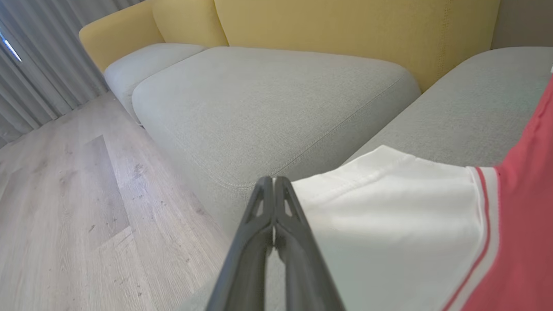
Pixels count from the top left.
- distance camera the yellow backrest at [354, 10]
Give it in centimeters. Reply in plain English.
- The range from the camera to the yellow backrest at [354, 10] is 68.7cm.
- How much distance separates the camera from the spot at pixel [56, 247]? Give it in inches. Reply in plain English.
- From the viewpoint of this photo, the spot at pixel [56, 247] is 37.5in away.
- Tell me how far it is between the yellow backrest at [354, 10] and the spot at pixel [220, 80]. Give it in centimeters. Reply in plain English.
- A string stretched from the yellow backrest at [354, 10] to the spot at pixel [220, 80] would measure 43.5cm.
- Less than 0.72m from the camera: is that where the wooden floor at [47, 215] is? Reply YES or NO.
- NO
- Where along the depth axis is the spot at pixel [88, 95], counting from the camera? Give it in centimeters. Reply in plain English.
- From where the picture was taken, the spot at pixel [88, 95] is about 271.1cm away.
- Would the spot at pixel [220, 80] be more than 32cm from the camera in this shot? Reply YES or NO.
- YES
